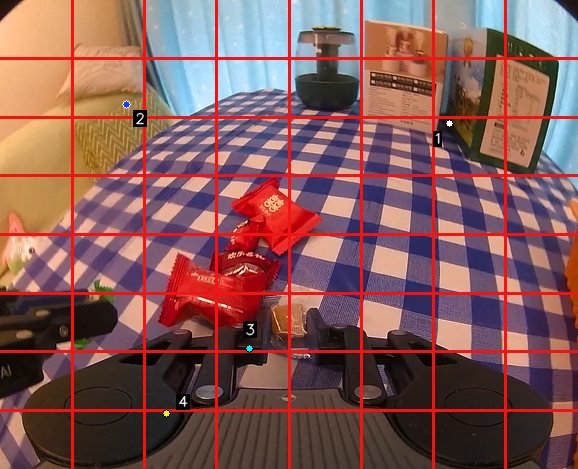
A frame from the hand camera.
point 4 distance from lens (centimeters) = 4.6
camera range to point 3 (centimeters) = 8.8
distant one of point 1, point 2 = point 2
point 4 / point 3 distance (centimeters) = 4.4
